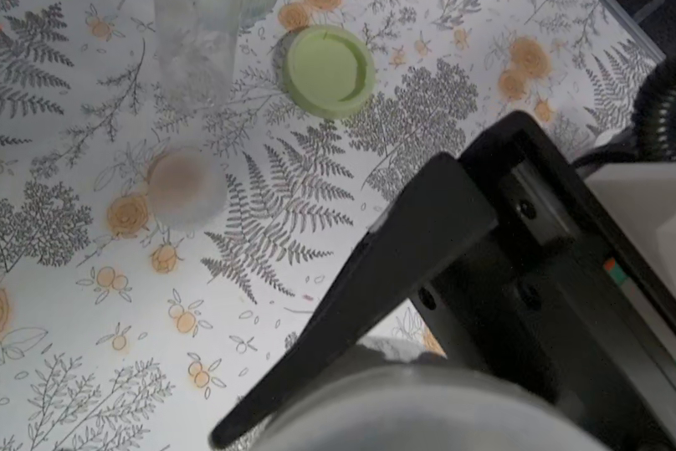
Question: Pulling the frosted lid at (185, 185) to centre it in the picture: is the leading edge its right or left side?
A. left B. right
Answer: B.

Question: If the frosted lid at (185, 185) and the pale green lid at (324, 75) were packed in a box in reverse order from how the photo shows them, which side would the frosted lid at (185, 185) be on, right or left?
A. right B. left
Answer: A.

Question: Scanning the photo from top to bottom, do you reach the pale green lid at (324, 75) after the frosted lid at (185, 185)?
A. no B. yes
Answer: A.

